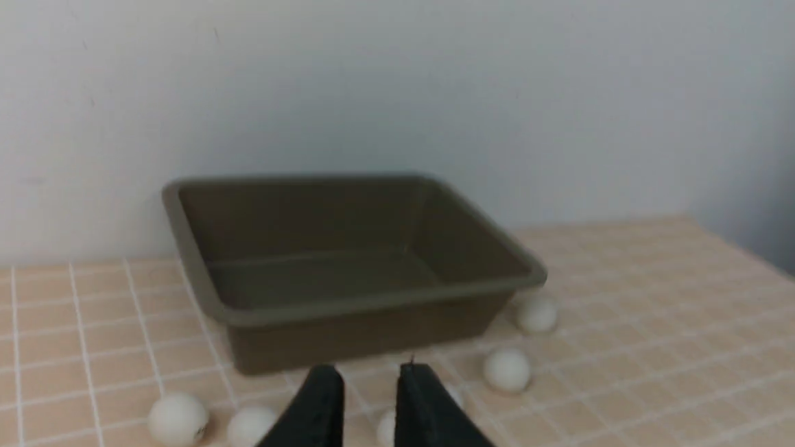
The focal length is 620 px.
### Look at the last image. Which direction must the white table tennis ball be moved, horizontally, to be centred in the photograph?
Right

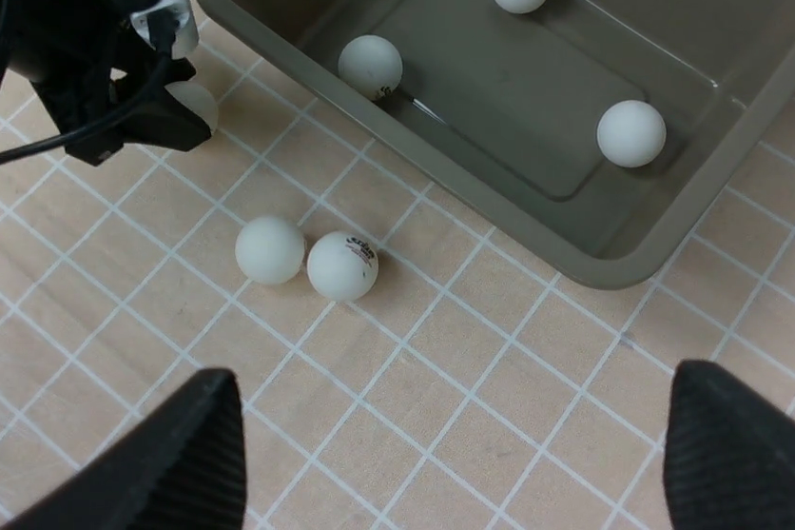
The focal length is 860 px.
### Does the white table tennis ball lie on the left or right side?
Right

